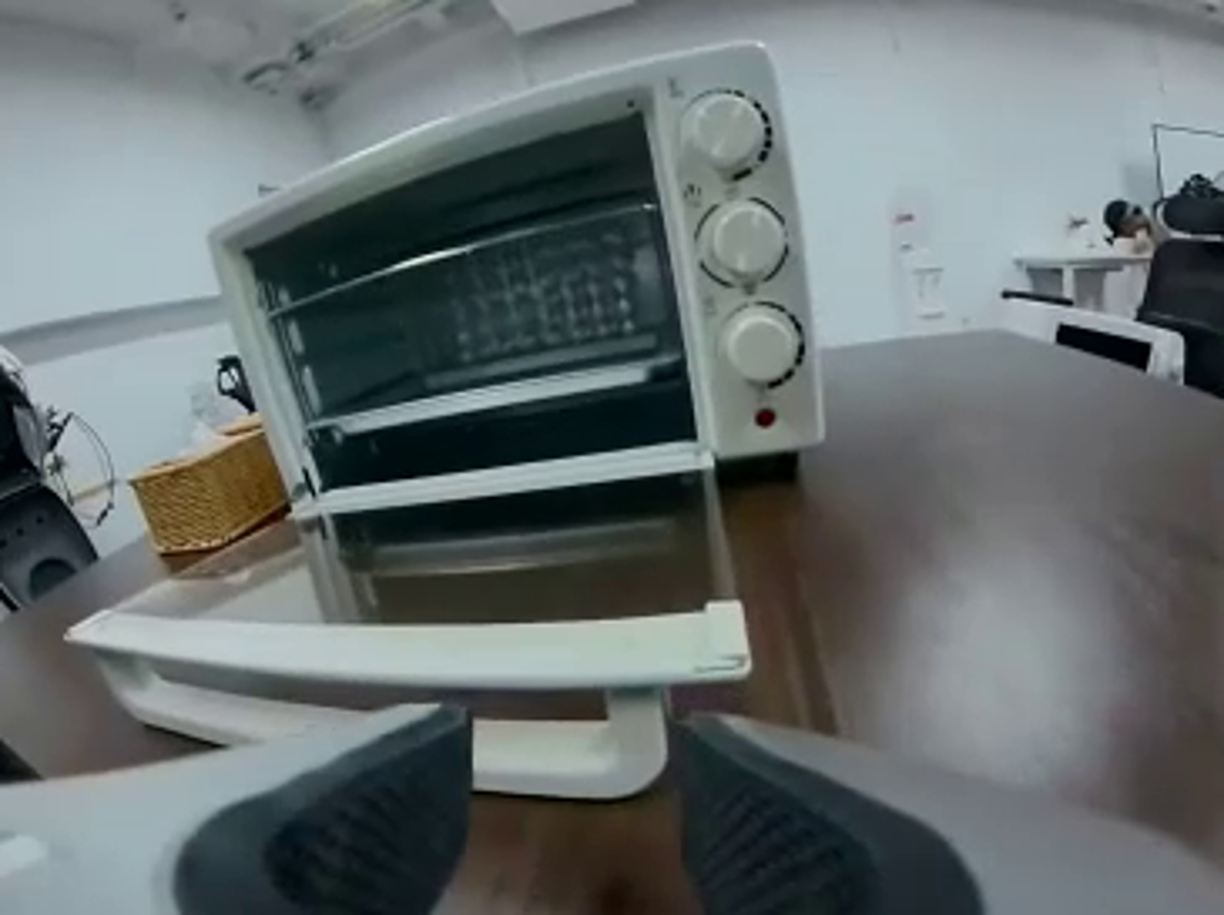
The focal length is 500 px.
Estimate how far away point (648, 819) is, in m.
0.13
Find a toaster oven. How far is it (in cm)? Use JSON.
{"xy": [548, 289], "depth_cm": 52.8}
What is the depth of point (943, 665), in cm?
15.2
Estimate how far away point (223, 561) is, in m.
0.40
